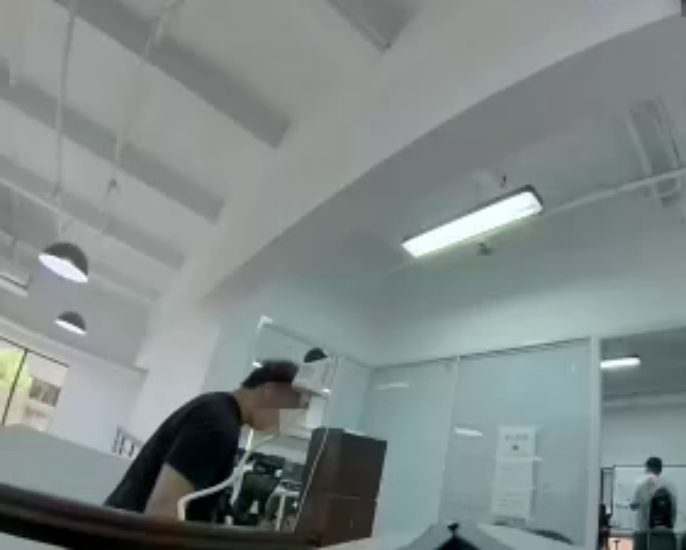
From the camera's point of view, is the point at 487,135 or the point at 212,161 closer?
the point at 487,135

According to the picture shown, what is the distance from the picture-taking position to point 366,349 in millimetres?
4112

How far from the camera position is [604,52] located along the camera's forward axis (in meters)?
0.729

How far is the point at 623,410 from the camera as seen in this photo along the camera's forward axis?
3.337 metres

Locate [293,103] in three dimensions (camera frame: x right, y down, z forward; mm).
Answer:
(-451, -1404, 3106)

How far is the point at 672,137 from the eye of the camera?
1702mm

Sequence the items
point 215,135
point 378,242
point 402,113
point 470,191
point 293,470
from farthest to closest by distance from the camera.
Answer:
point 293,470, point 378,242, point 215,135, point 470,191, point 402,113

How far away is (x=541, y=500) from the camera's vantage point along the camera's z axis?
188.0 cm

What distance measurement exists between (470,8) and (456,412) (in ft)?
9.221

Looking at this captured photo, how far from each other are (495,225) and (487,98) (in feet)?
5.197

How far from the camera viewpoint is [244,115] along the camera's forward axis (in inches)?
126.63

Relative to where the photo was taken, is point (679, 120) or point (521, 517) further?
point (521, 517)

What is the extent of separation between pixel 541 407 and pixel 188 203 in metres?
4.076

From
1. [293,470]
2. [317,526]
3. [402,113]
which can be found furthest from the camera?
[293,470]

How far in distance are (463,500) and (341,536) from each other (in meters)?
2.157

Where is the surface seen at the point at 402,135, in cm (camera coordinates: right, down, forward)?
(18.8, -49.2, 128.1)

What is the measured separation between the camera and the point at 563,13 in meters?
0.932

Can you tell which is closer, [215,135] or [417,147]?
[417,147]

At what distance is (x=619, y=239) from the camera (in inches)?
92.37

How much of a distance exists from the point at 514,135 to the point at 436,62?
25.25 inches

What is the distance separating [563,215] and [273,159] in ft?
8.380

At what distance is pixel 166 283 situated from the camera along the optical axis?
5.885 meters

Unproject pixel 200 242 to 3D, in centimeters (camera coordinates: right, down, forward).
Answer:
(-180.8, -43.8, 490.1)
